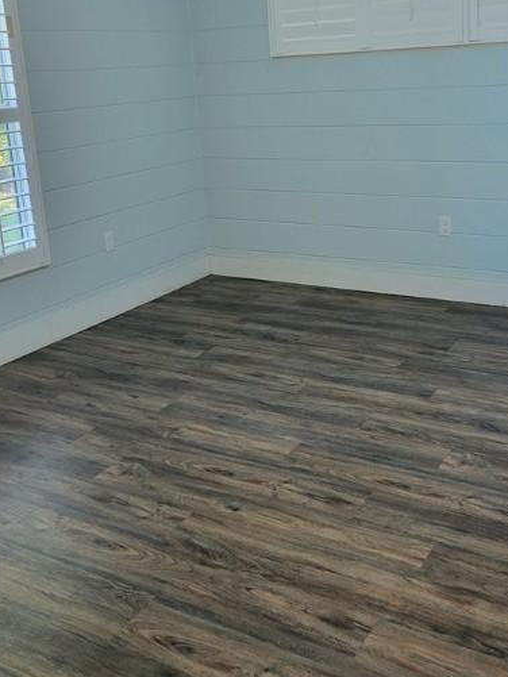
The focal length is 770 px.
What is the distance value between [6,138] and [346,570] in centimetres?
274

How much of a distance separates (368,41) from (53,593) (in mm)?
3447

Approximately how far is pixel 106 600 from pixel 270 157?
3367 millimetres

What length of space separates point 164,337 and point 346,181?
59.1 inches

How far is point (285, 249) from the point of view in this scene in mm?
5142

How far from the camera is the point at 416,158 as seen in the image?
14.6ft

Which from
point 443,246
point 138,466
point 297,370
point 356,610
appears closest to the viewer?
point 356,610

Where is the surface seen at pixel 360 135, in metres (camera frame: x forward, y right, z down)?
(4.60, 0.65, -1.24)

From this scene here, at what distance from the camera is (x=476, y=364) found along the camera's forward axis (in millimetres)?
3668

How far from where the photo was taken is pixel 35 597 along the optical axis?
232 cm

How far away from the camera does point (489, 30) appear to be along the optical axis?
398cm

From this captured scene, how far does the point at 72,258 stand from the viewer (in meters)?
4.39

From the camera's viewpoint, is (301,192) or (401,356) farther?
(301,192)

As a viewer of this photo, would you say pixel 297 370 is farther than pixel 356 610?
Yes

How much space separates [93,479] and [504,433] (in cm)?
158

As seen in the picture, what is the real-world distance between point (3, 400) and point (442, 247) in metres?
2.58

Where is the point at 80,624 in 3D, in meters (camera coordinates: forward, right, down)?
(2.19, -0.47, 0.77)

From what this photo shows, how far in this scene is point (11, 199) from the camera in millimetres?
3932

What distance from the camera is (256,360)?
392cm

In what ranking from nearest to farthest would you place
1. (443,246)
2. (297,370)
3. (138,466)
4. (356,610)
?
(356,610) < (138,466) < (297,370) < (443,246)

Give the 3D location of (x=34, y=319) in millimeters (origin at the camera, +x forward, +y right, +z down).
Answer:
(4229, -1183, -108)

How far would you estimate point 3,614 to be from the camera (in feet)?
7.42
